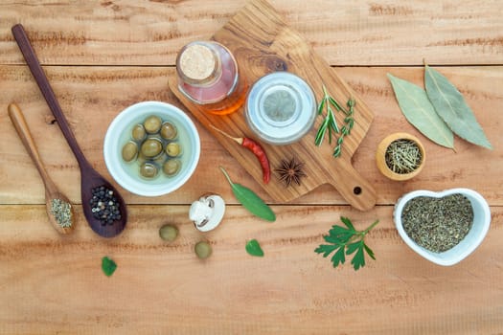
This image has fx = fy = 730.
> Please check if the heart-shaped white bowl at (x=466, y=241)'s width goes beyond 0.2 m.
No
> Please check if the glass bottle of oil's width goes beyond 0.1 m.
No
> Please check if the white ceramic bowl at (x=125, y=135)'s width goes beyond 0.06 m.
Yes
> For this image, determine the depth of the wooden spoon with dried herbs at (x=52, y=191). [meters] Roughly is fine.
0.78 m
